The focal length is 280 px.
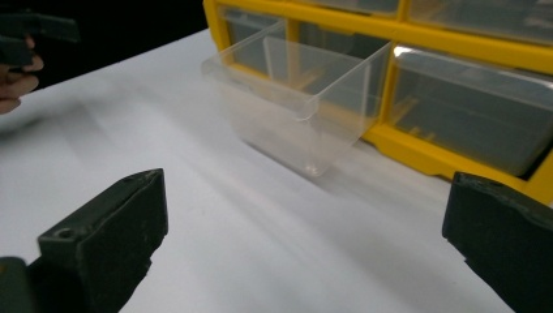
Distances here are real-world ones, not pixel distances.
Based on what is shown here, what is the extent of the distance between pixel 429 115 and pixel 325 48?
0.117 m

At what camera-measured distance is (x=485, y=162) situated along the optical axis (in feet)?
0.742

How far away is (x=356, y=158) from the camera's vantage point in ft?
0.920

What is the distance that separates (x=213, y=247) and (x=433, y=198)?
18.6cm

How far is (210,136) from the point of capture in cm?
33.3

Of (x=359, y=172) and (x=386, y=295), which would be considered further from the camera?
(x=359, y=172)

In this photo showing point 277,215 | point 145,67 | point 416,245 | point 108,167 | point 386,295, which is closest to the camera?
point 386,295

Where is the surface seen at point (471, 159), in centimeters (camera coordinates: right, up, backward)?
(16.2, -0.3, -23.4)

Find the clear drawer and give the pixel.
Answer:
(300, 98)

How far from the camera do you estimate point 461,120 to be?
0.736 feet

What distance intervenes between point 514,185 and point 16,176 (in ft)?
1.580

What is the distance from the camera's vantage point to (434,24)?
200 mm

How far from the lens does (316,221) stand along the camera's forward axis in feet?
0.761

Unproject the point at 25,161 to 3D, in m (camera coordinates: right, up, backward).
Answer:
(-0.299, -0.006, -0.335)

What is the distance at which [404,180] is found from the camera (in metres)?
0.254

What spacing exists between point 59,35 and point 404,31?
0.389 metres

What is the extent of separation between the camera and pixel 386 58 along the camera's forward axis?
229 millimetres

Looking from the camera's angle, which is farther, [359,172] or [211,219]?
[359,172]
